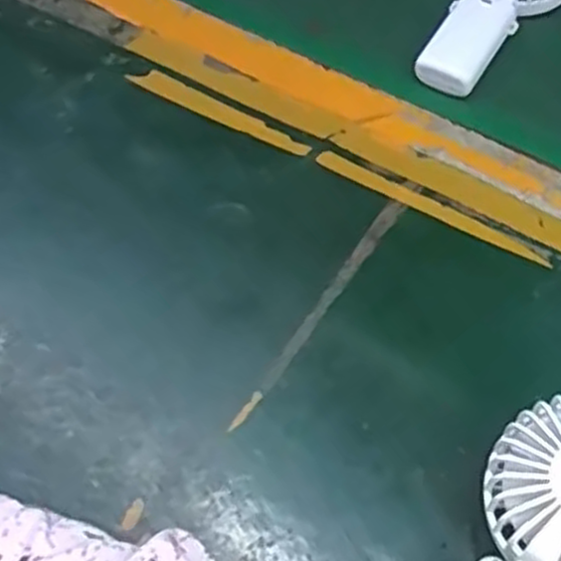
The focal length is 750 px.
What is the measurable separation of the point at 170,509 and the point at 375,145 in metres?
0.260

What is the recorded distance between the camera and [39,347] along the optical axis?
45.9 centimetres

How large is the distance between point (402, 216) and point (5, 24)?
345 mm

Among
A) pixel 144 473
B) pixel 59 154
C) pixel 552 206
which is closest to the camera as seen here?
pixel 144 473

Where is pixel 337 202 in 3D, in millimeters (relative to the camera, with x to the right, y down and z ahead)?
(38, -51, 489)

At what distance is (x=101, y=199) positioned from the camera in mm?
497

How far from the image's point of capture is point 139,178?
50.1 cm

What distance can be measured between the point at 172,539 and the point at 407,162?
275mm

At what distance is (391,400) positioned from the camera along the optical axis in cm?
41.6

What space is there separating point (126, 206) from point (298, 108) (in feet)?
0.447

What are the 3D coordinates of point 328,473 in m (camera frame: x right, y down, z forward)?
(0.027, 0.102, 0.405)

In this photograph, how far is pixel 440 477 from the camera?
0.393 m

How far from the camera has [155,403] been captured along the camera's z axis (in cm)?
43.7

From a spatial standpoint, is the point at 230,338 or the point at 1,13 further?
the point at 1,13

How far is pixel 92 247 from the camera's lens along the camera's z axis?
1.584 feet

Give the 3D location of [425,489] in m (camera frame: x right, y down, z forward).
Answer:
(0.076, 0.109, 0.392)

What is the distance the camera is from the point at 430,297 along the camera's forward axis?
0.437 meters

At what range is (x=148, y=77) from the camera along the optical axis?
1.790 ft

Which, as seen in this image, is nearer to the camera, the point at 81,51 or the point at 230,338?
the point at 230,338

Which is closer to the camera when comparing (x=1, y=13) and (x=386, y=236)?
(x=386, y=236)

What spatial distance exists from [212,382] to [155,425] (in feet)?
0.124

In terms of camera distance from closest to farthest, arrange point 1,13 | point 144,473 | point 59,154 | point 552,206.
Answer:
point 144,473 → point 552,206 → point 59,154 → point 1,13

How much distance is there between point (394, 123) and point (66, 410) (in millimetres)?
276
